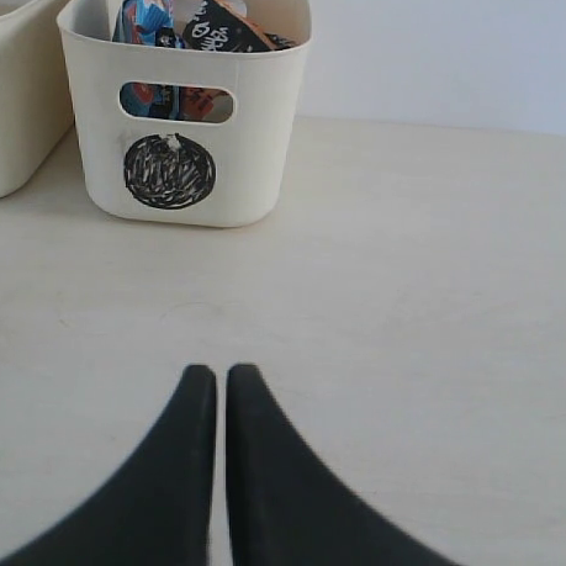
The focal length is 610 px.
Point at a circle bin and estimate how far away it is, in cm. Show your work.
Location: (237, 155)
Edge pixels: (74, 100), (296, 100)
Apparent size = 296 - 74 = 222 px
Actual size ~ 15.5 cm
Distance = focal length * actual size / apparent size = 610 * 15.5 / 222 = 42.6 cm
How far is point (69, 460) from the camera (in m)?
0.305
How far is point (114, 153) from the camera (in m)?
0.436
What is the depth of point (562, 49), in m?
0.598
